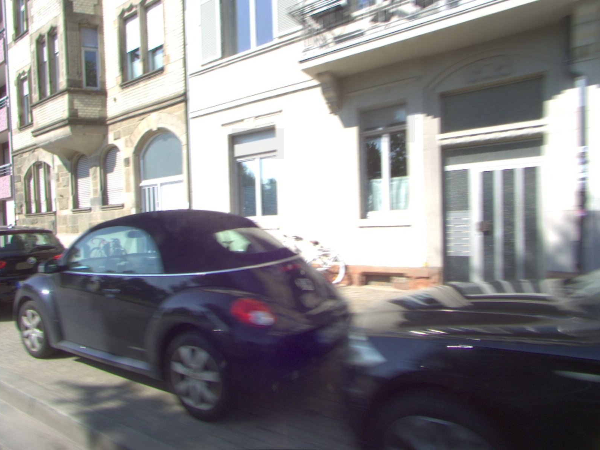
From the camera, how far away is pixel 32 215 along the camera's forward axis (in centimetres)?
1408

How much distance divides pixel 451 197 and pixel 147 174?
27.9ft

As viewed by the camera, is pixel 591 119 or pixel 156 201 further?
pixel 156 201

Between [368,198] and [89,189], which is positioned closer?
[368,198]

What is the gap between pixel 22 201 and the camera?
14.6 m

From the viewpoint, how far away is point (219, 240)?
3.06m

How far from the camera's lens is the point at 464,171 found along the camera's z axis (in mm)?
6452

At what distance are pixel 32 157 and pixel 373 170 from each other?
13374 millimetres

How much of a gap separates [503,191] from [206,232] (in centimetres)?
518

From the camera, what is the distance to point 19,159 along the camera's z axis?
14717 mm

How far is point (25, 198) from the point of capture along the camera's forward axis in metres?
14.5

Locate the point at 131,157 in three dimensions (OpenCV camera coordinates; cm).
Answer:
(-500, -193, 1066)

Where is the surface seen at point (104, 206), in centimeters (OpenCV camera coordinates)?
(-625, -56, 1144)

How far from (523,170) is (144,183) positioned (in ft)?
30.5

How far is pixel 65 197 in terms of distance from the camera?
12.7 metres

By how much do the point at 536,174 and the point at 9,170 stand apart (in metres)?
22.7

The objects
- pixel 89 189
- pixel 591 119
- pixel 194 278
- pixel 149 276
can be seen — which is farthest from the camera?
pixel 89 189

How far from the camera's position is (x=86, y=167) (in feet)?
40.5

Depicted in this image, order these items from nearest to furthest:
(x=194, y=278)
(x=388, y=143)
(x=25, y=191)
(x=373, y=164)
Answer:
(x=194, y=278) → (x=388, y=143) → (x=373, y=164) → (x=25, y=191)

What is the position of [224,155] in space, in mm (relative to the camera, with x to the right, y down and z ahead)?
(-1805, -1602, 8747)

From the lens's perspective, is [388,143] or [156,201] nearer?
[388,143]

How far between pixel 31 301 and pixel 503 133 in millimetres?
6867

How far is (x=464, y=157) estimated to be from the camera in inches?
255
